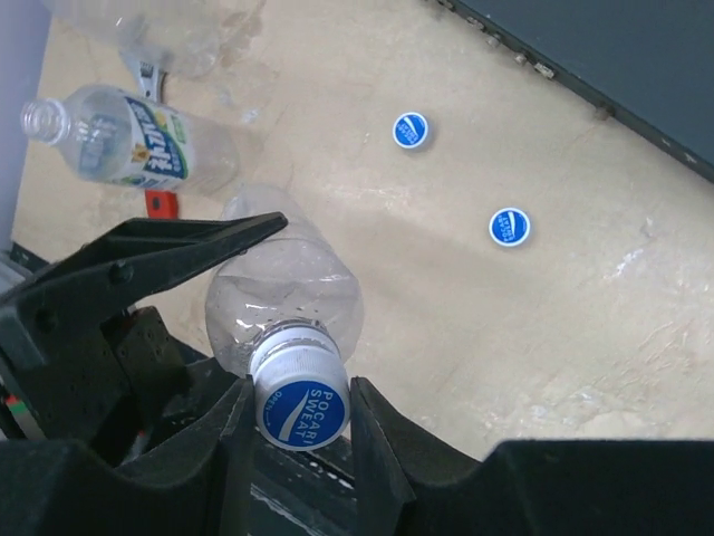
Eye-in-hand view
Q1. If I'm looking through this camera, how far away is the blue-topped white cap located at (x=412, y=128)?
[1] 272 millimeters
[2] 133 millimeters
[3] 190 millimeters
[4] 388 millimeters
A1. 4

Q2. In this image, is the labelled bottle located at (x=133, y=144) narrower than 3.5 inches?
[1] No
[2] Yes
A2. 2

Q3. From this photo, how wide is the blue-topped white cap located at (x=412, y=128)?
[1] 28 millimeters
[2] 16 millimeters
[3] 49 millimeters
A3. 1

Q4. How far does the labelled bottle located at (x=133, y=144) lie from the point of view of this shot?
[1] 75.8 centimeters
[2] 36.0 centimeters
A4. 2

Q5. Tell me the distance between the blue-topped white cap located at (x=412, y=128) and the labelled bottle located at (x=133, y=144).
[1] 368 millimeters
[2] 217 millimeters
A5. 2

